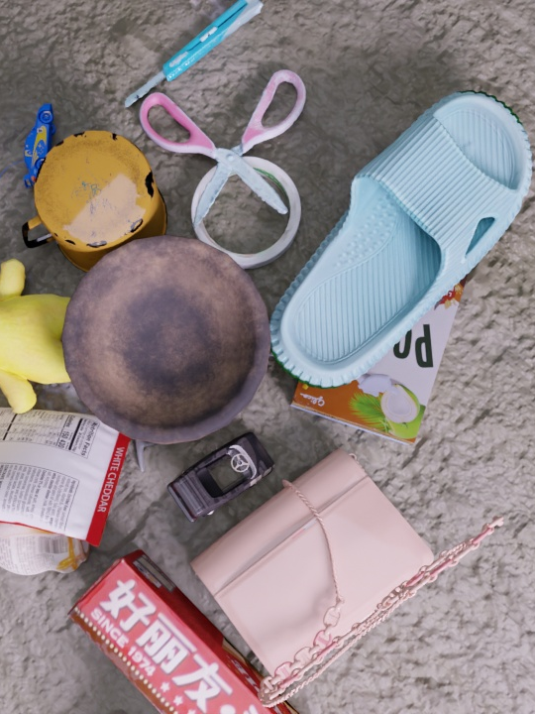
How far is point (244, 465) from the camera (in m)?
0.709
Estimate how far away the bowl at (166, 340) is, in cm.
72.7
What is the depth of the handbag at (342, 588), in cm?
65.2
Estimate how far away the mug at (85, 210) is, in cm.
75.2
